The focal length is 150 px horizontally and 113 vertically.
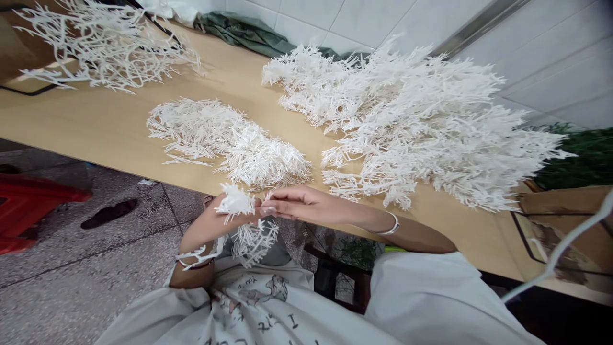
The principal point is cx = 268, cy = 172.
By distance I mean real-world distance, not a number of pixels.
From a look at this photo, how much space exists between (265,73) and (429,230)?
53.1 cm

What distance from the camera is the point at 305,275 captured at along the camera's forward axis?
33.8cm

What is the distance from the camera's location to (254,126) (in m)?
0.280

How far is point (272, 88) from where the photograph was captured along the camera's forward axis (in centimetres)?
39.8

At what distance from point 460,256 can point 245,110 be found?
487mm

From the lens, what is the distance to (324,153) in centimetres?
30.3

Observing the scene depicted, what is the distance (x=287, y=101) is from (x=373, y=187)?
32.1 centimetres

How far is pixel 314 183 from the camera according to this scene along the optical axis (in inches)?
11.48

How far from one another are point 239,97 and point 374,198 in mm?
422

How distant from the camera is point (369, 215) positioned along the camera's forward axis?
0.173 metres

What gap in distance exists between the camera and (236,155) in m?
0.260

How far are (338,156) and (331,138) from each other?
7.8 centimetres

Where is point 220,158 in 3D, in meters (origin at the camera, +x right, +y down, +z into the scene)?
(-0.086, -0.032, 0.267)

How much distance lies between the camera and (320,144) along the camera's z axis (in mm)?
341

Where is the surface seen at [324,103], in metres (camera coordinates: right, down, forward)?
(0.131, -0.211, 0.346)

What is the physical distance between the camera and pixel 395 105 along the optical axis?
305 mm

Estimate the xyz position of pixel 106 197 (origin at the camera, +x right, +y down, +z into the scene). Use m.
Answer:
(-0.943, 0.192, 0.876)

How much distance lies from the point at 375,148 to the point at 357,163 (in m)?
0.055
